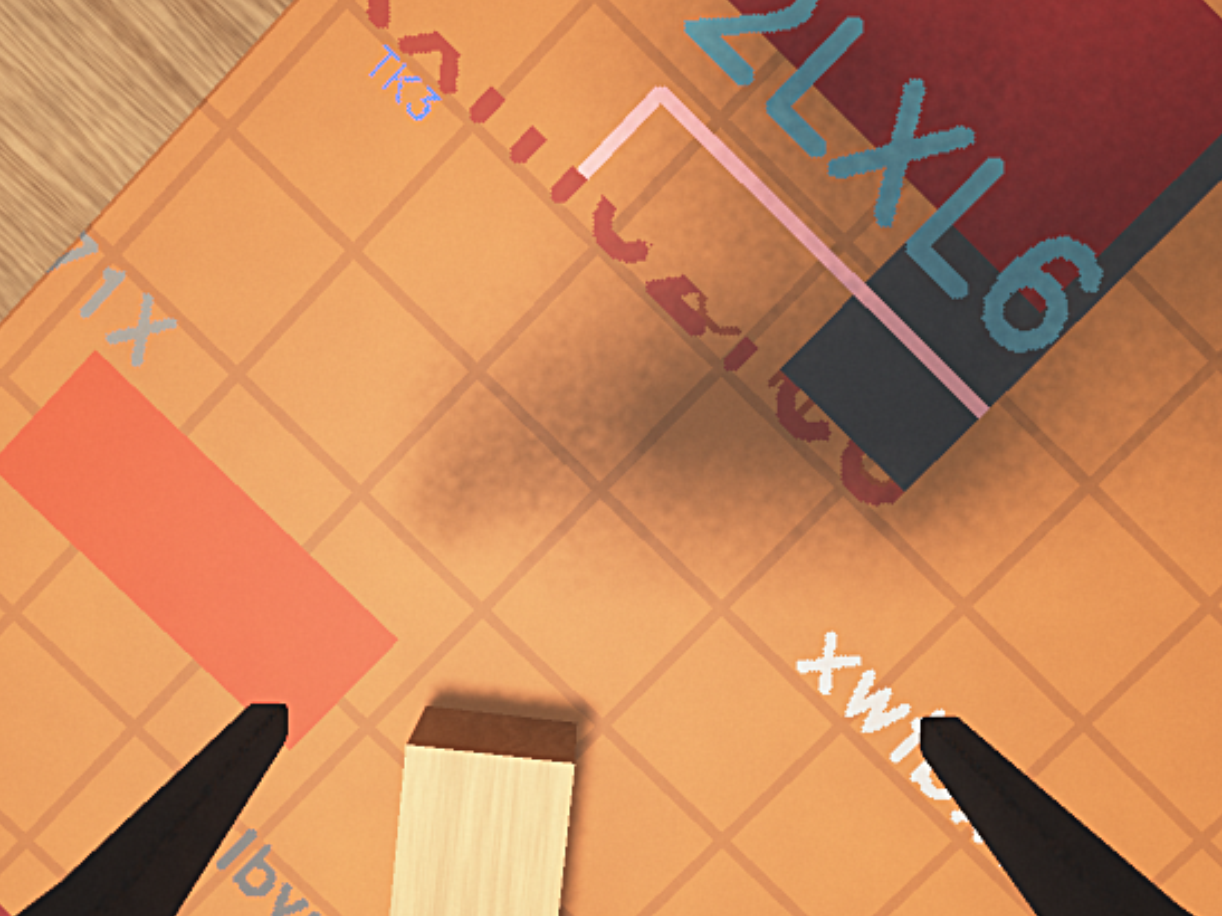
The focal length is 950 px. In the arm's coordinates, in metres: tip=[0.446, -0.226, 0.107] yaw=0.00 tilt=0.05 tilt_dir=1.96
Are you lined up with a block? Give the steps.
Block: pixel (481, 841)
Where the gripper would land: (600, 602)
Gap right in the image ≈ -0.027 m
Gap up in the image ≈ -0.051 m
Image right, in the arm's axes = (cos(yaw), sin(yaw)) = (cos(0.00), sin(0.00)) = (1.000, 0.000)
Image up, in the arm's axes = (-sin(yaw), cos(yaw)) = (0.000, 1.000)
Move = gap right × image right + gap up × image up = -0.027 × (1.000, 0.000) + (-0.051) × (0.000, 1.000) = (-0.027, -0.051) m
Goal = tip + move = (0.446, -0.226) + (-0.027, -0.051) = (0.419, -0.277) m
Length of the move = √((-0.027)² + (-0.051)²) = 0.058 m
Lined up (within 0.02 m)? 0.058 ≥ 0.02, so no
